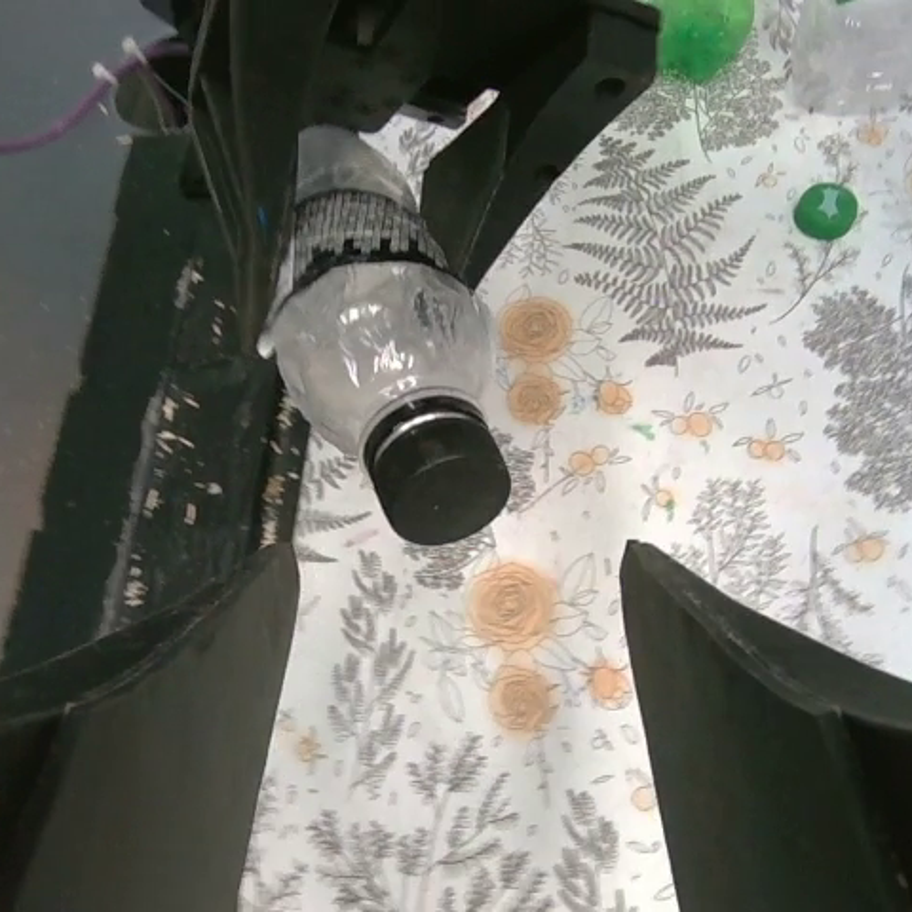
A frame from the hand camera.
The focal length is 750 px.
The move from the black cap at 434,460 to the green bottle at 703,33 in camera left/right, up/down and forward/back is 14.1 centimeters to the right, 24.2 centimeters up and 25.8 centimeters forward.
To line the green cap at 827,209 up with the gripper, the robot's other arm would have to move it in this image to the left.
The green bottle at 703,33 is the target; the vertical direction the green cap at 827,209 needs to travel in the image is up.
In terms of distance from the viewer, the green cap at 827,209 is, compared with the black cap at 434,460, farther.
